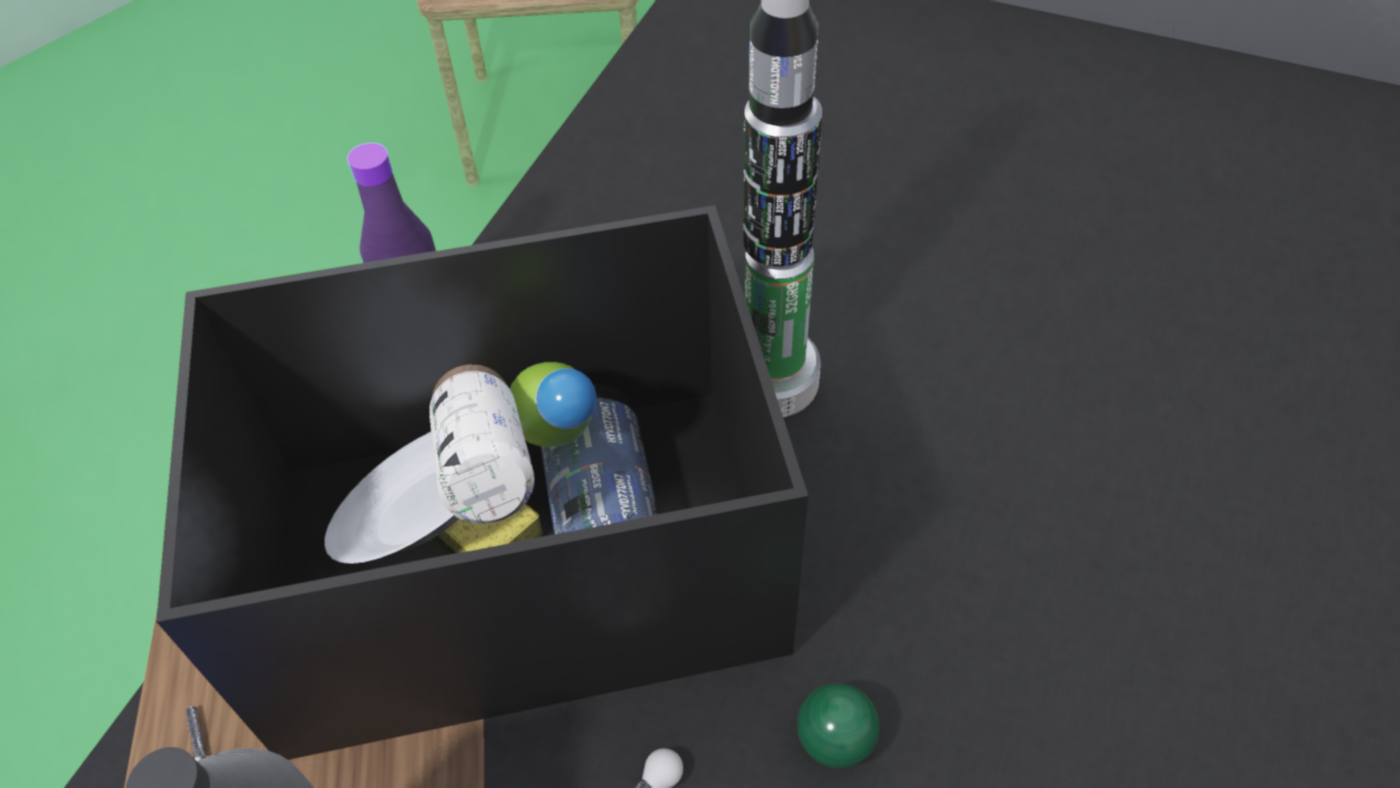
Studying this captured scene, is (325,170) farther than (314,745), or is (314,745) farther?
(325,170)

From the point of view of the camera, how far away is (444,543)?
36.19 inches

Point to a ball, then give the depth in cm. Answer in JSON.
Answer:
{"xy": [838, 725], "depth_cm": 77.0}

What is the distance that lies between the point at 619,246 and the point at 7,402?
75.19 inches

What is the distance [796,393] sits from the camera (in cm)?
97.3

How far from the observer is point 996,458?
966 millimetres

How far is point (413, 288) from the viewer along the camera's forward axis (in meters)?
0.84

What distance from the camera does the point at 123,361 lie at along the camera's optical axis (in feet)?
7.55

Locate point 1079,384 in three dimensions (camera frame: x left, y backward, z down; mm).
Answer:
(-336, -1012, -8)

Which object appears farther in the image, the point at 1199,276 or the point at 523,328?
the point at 1199,276

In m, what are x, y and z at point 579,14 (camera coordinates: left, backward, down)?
(0.315, -2.996, -0.994)

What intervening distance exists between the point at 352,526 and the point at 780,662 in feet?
1.13

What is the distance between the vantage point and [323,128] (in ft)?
8.97

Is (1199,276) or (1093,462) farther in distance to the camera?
(1199,276)

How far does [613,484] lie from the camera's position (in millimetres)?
859

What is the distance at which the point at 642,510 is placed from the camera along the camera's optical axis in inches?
33.68

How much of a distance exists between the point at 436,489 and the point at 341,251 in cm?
173.1

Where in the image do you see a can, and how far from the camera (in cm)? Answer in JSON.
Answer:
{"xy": [780, 188], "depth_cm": 80.6}

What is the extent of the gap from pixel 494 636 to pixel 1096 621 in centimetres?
45.5
